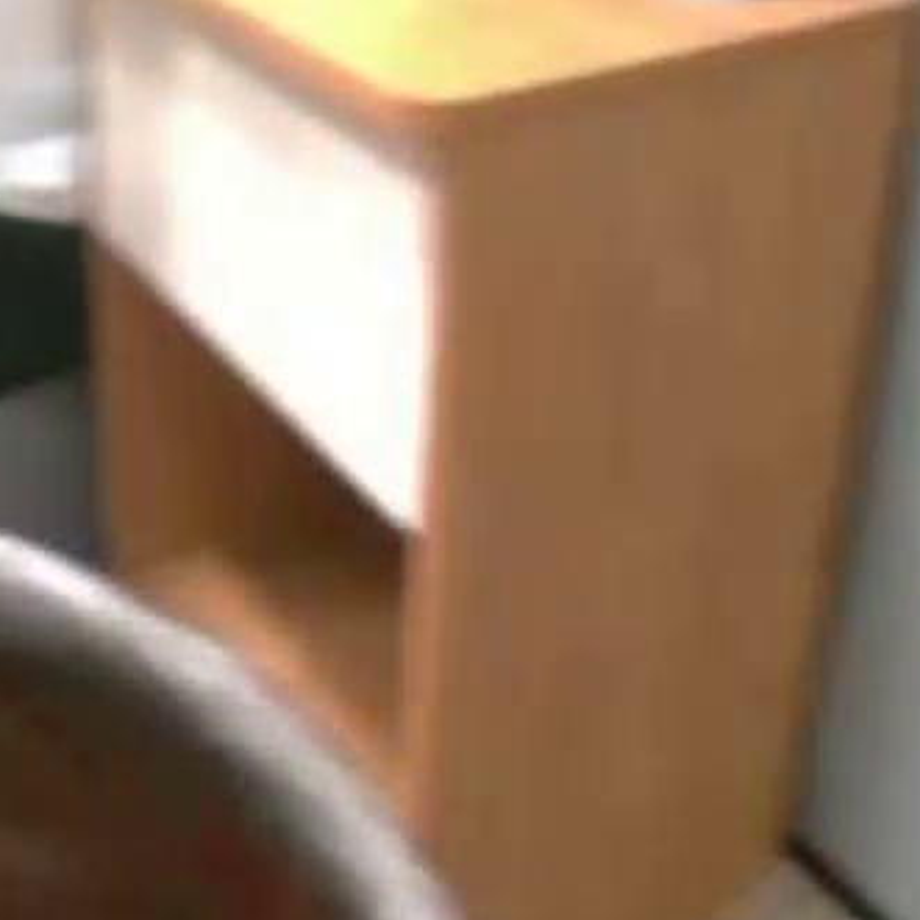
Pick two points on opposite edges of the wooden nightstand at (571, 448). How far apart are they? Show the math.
True size ≈ 49.2 cm
Edge pixels: (100, 419), (852, 466)
Size in the image = √((852 − 100)² + (466 − 419)²) = 753 px
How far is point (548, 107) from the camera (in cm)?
57.2
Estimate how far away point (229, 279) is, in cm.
74.4
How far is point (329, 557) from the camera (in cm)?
102.0
